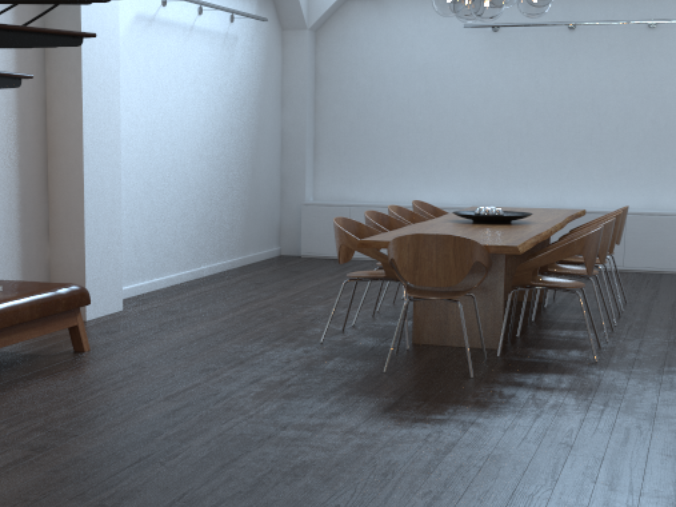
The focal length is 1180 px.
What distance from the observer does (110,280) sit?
29.8 feet

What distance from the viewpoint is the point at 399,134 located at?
13550 millimetres

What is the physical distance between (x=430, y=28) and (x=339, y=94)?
1246 millimetres

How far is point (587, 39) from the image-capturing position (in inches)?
507

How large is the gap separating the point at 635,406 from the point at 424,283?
1.41 m

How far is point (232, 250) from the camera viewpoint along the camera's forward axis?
12.3 metres

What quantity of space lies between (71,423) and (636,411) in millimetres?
2866

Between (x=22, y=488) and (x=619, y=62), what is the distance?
382 inches

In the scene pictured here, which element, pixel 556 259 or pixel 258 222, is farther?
pixel 258 222

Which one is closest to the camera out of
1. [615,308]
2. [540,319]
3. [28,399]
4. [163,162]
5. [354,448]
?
[354,448]

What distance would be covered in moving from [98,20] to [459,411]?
440cm

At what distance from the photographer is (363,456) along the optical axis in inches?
203

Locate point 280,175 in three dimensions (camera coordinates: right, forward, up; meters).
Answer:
(-0.67, 13.67, 0.89)

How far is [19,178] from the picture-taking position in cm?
833

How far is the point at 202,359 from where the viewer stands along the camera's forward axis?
24.0ft

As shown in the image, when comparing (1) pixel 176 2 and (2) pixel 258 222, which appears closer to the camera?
(1) pixel 176 2

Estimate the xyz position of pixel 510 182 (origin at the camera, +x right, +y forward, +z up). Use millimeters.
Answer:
(1879, 13243, 774)

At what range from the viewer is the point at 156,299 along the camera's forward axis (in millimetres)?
9929

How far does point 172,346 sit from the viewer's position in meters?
7.75

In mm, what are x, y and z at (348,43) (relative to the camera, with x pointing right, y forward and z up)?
(109, 13623, 2370)

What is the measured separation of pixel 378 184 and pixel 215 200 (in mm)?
2505

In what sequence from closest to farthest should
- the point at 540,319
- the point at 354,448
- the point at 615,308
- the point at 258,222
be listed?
1. the point at 354,448
2. the point at 540,319
3. the point at 615,308
4. the point at 258,222

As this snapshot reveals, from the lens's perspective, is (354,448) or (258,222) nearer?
(354,448)
